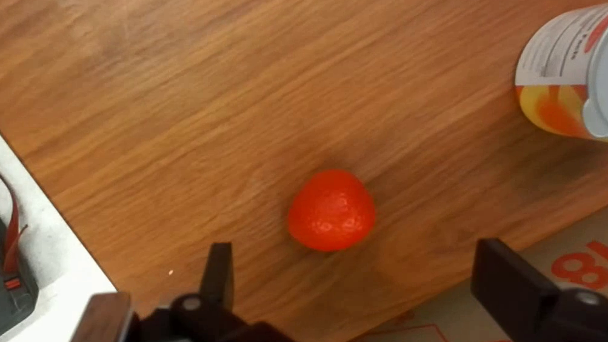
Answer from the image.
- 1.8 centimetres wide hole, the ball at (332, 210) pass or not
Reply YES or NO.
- NO
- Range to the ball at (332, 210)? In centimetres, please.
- 22.5 centimetres
